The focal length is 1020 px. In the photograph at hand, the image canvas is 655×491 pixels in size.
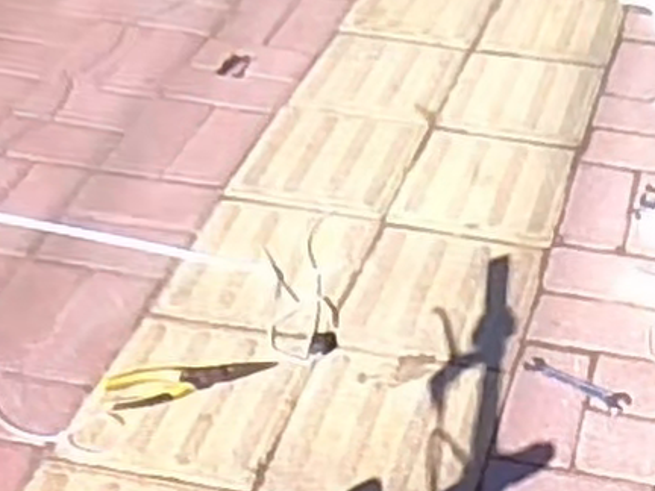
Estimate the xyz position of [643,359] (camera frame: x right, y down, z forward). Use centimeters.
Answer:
(39.7, 14.1, 124.2)

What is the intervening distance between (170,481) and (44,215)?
0.51 meters

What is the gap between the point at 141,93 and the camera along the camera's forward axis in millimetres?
1772

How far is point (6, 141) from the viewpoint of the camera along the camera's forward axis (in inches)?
66.43

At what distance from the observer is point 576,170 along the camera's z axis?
5.012 ft

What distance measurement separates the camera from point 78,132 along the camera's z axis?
1697 mm

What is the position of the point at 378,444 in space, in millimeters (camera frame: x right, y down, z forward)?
(60, 232, 1196)

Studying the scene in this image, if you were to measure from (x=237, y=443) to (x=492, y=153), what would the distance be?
62.0cm

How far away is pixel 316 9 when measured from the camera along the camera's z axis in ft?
6.32

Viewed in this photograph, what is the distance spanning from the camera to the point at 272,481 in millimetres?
1184

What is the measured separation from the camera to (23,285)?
1468 mm

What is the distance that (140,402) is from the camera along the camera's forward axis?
4.222 feet

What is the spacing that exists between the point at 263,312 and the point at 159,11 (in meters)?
0.75

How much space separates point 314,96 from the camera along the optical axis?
172.7 cm

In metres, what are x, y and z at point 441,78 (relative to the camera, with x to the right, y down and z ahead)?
(0.196, -0.273, 1.739)
